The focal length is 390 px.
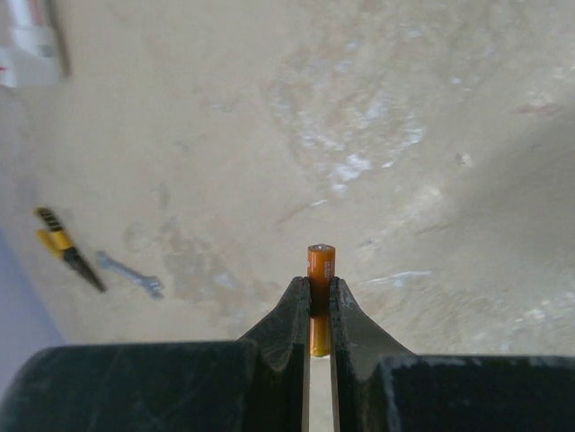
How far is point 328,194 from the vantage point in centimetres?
22.5

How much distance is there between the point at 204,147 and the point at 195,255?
102 mm

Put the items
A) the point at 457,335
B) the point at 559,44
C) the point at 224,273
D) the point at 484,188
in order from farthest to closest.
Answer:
the point at 224,273, the point at 457,335, the point at 484,188, the point at 559,44

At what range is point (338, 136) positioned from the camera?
208mm

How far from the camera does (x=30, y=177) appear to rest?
581 mm

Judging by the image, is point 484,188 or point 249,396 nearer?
point 249,396

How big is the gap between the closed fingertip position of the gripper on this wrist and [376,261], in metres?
0.08

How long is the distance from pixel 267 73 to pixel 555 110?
0.15 metres

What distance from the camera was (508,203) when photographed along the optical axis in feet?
0.52

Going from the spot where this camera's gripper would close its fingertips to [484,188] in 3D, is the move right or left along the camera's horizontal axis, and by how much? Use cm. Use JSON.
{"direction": "right", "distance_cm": 7.3}

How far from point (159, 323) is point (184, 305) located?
0.08 m

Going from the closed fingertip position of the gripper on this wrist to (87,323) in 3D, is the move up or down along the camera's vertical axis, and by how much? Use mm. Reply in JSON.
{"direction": "down", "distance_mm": 136}

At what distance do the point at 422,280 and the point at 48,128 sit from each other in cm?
46.5

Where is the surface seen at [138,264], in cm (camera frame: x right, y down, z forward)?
(-15.6, 5.1, 42.9)

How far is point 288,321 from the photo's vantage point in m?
0.10

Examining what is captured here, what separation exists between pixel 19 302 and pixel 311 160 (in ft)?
2.59

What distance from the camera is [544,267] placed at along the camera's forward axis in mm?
155

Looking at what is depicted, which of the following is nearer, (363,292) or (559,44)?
(559,44)

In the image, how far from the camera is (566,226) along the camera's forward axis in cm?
14.5

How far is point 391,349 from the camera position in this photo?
79 mm

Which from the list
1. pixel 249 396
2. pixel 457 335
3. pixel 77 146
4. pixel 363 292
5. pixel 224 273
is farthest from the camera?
pixel 77 146

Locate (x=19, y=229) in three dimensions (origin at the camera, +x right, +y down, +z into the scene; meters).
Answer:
(-0.458, 0.024, 0.713)

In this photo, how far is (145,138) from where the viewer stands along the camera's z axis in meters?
0.34

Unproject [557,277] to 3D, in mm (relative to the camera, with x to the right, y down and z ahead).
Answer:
(114, 26, 153)

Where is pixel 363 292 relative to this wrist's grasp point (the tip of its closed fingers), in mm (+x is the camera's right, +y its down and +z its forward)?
(32, 18, 82)

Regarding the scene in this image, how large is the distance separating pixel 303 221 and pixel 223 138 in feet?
0.27
